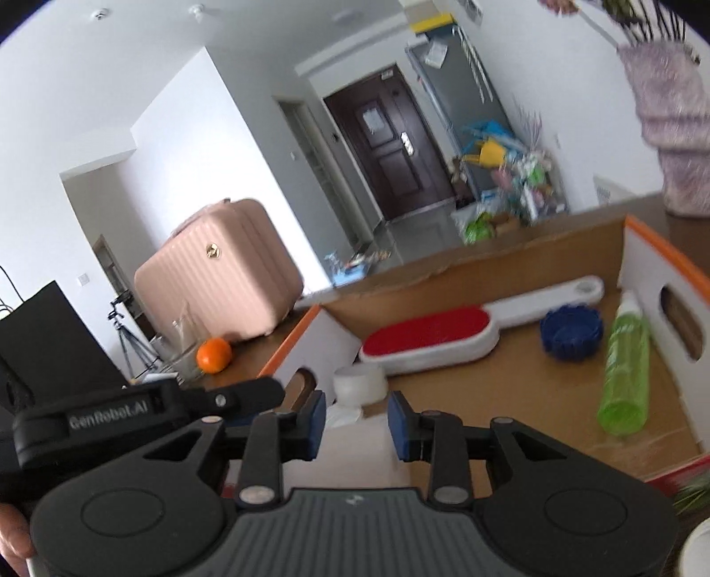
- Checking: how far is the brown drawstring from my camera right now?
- Not visible.
- Find the green bottle and give the pixel.
- (x=621, y=369)
- Give the pixel coordinates of the blue jar lid.
- (x=571, y=333)
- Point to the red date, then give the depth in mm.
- Not found.
